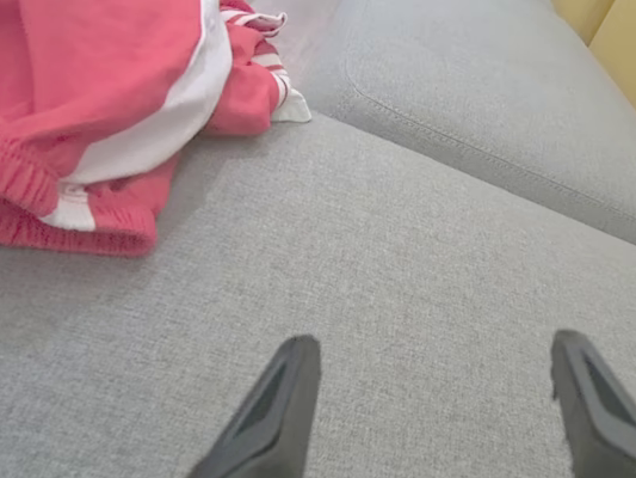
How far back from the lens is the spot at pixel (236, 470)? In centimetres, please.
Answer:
Somewhere near 7.7 cm.
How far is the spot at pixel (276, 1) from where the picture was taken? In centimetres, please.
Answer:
Estimated at 187.9 cm.
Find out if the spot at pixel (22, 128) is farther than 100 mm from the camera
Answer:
yep
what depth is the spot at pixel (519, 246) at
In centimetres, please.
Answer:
It's about 37.4 cm away.
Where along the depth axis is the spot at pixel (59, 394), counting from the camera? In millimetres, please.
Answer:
204 mm from the camera.
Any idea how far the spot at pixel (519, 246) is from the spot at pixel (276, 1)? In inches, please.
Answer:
Best guess: 66.3 in.
